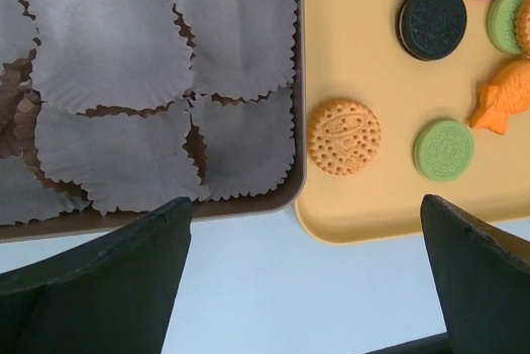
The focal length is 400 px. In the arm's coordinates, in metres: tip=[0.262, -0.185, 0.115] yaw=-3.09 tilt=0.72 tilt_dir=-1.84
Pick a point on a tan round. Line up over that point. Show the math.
Tan round: pixel (343, 134)
Going straight down, the gripper lands at: (269, 160)
Gap right in the picture ~ 0.050 m
Gap up in the picture ~ 0.010 m
Picture right, in the arm's axes = (cos(yaw), sin(yaw)) = (cos(-3.09), sin(-3.09)) = (-0.999, -0.052)
Picture up, in the arm's axes = (-sin(yaw), cos(yaw)) = (0.052, -0.999)
Move = gap right * picture right + gap up * picture up = 0.050 * (-0.999, -0.052) + 0.010 * (0.052, -0.999) = (-0.049, -0.013) m
Target = tip + move = (0.262, -0.185) + (-0.049, -0.013) = (0.213, -0.198) m
Distance to move = sqrt((-0.049)**2 + (-0.013)**2) = 0.051 m
Lined up before the move (within 0.02 m)? 0.051 >= 0.02, so no
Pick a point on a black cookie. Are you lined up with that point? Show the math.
Black cookie: pixel (431, 28)
Going straight down, the gripper lands at: (269, 160)
Gap right in the picture ~ 0.107 m
Gap up in the picture ~ 0.076 m
Picture right, in the arm's axes = (cos(yaw), sin(yaw)) = (cos(-3.09), sin(-3.09)) = (-0.999, -0.052)
Picture up, in the arm's axes = (-sin(yaw), cos(yaw)) = (0.052, -0.999)
Move = gap right * picture right + gap up * picture up = 0.107 * (-0.999, -0.052) + 0.076 * (0.052, -0.999) = (-0.103, -0.081) m
Target = tip + move = (0.262, -0.185) + (-0.103, -0.081) = (0.159, -0.266) m
Distance to move = sqrt((-0.103)**2 + (-0.081)**2) = 0.131 m
Lined up (within 0.02 m)? 0.131 >= 0.02, so no
